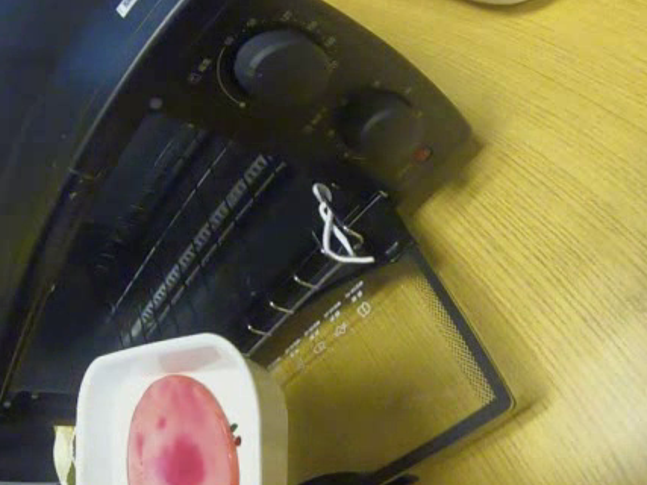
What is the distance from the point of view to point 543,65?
28.0cm

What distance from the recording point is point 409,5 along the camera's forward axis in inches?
15.80

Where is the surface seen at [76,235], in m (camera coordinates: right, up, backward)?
(-0.110, 0.009, -0.203)

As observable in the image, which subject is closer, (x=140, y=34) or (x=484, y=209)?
(x=140, y=34)

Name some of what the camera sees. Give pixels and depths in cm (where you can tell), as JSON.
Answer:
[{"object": "oven", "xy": [264, 152], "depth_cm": 22.2}, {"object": "tray", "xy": [181, 469]}]

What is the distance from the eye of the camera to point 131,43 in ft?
0.600

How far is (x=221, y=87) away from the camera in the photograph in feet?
0.624

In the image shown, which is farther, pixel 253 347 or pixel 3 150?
pixel 3 150

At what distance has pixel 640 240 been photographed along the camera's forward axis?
20.1 cm

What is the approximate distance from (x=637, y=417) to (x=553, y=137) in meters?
0.177

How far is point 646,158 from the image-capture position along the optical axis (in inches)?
8.38

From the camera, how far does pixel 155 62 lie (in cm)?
17.1

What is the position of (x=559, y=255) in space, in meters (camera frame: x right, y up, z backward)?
(0.120, -0.001, -0.228)

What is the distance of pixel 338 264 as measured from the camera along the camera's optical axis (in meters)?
0.255

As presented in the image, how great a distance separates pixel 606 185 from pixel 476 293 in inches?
3.97

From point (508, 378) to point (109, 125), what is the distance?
22.2 centimetres

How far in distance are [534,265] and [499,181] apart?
0.064 m

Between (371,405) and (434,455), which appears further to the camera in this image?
(371,405)
